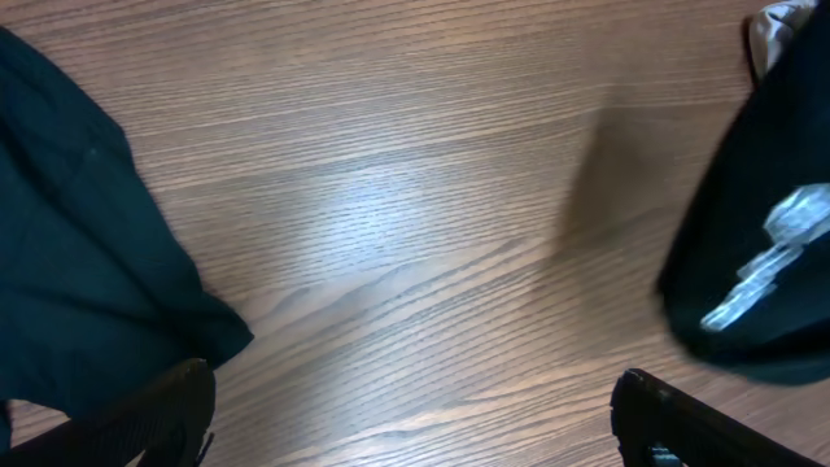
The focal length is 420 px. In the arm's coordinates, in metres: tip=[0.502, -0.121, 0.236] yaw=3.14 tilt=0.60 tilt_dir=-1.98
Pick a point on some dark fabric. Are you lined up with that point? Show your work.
Dark fabric: pixel (110, 313)
Where the gripper would land if lowered vertically: (335, 303)
Gap right in the picture ≈ -0.147 m
Gap up in the picture ≈ -0.003 m
Picture right, in the arm's axes = (cos(yaw), sin(yaw)) = (cos(3.14), sin(3.14)) = (-1.000, 0.002)
Picture up, in the arm's axes = (-sin(yaw), cos(yaw)) = (-0.002, -1.000)
Move = gap right × picture right + gap up × picture up = -0.147 × (-1.000, 0.002) + (-0.003) × (-0.002, -1.000) = (0.147, 0.003) m
Goal = tip + move = (0.502, -0.121) + (0.147, 0.003) = (0.649, -0.118) m
Length of the move = √(0.147² + 0.003²) = 0.147 m
Lined up (within 0.02 m)? 0.147 ≥ 0.02, so no
